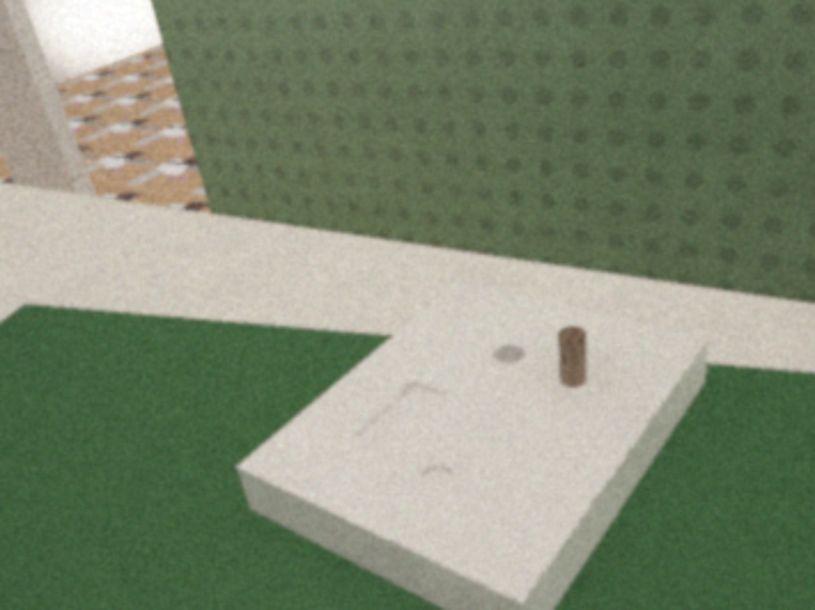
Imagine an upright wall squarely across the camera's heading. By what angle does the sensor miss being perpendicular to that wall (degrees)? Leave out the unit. 60
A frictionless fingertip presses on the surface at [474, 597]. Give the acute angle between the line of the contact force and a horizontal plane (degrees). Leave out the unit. 0
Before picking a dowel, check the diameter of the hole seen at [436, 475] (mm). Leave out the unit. 13
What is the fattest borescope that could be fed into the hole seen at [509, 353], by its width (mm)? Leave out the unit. 16
